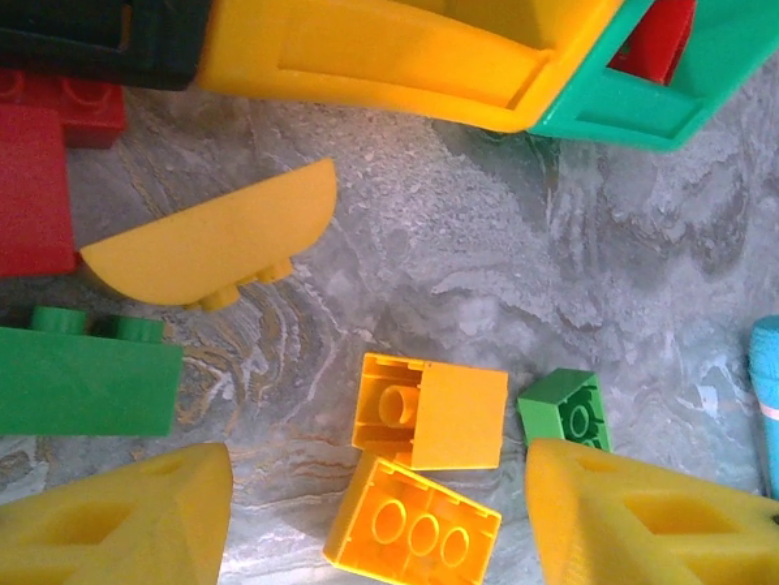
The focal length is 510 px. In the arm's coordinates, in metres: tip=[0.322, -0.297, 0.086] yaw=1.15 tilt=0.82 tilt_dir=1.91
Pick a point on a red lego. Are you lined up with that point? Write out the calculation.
Red lego: pixel (7, 197)
Spot straight below the gripper: (230, 413)
Offset right in the picture ~ -0.057 m
Offset up in the picture ~ 0.050 m
Picture right, in the arm's axes = (cos(yaw), sin(yaw)) = (cos(1.15), sin(1.15)) = (0.408, 0.913)
Picture up, in the arm's axes = (-sin(yaw), cos(yaw)) = (-0.913, 0.408)
Move = offset right * picture right + offset up * picture up = -0.057 * (0.408, 0.913) + 0.050 * (-0.913, 0.408) = (-0.069, -0.032) m
Target = tip + move = (0.322, -0.297) + (-0.069, -0.032) = (0.253, -0.329) m
Distance to move = sqrt((-0.069)**2 + (-0.032)**2) = 0.076 m
Lined up (within 0.02 m)? 0.076 >= 0.02, so no
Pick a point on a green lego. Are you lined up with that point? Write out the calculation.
Green lego: pixel (51, 379)
Spot straight below the gripper: (230, 413)
Offset right in the picture ~ -0.049 m
Offset up in the picture ~ 0.016 m
Picture right, in the arm's axes = (cos(yaw), sin(yaw)) = (cos(1.15), sin(1.15)) = (0.408, 0.913)
Picture up, in the arm's axes = (-sin(yaw), cos(yaw)) = (-0.913, 0.408)
Move = offset right * picture right + offset up * picture up = -0.049 * (0.408, 0.913) + 0.016 * (-0.913, 0.408) = (-0.035, -0.038) m
Target = tip + move = (0.322, -0.297) + (-0.035, -0.038) = (0.287, -0.335) m
Distance to move = sqrt((-0.035)**2 + (-0.038)**2) = 0.052 m
Lined up (within 0.02 m)? 0.052 >= 0.02, so no
